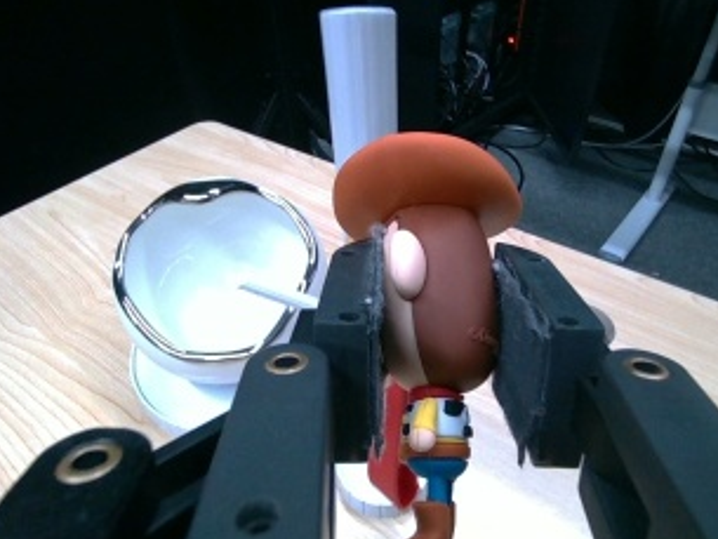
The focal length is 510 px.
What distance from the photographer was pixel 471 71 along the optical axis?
1756 millimetres

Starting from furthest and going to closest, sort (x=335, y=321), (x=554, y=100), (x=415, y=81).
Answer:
(x=554, y=100), (x=415, y=81), (x=335, y=321)

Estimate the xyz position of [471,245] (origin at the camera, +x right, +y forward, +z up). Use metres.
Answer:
(0.022, 0.097, 0.005)

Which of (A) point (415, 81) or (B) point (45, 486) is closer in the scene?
(B) point (45, 486)

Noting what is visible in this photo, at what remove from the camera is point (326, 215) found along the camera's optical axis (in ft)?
1.697

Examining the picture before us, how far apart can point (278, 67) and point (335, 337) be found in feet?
5.091

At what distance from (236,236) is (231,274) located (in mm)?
30

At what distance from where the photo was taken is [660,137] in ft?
5.567

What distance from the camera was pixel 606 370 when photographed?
6.7 cm

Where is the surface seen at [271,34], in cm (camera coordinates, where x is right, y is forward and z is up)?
(-24.0, 143.9, 65.7)

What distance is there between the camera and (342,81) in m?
0.141

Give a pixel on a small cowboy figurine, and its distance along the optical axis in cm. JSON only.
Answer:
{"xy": [431, 293], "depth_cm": 9.1}

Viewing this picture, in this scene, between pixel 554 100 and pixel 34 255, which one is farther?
pixel 554 100

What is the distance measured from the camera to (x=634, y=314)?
1.272 feet

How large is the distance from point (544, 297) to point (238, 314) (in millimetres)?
328

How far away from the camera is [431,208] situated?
104 mm

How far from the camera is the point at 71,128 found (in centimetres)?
115.5

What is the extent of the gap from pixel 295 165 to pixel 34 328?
0.301 meters
